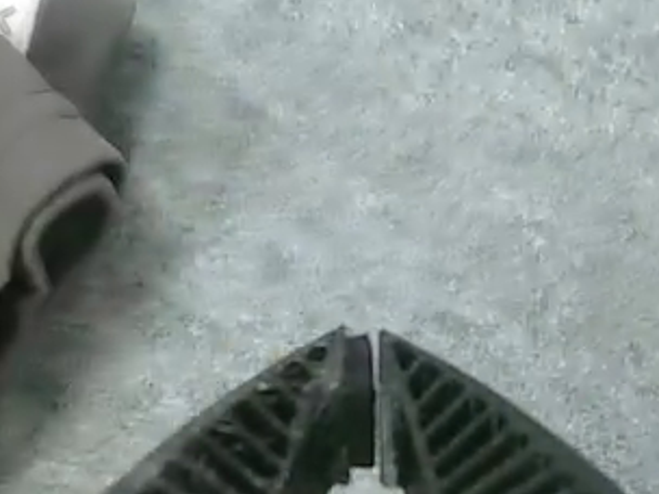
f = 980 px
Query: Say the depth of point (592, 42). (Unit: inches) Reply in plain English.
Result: Relative to the camera, point (592, 42) sits at a depth of 8.5 in.
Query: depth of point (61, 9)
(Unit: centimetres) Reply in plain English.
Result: Point (61, 9) has a depth from the camera of 21.3 cm.
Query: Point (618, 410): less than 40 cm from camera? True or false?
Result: true
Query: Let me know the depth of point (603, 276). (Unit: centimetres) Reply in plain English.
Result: From the viewpoint of this photo, point (603, 276) is 21.9 cm away.
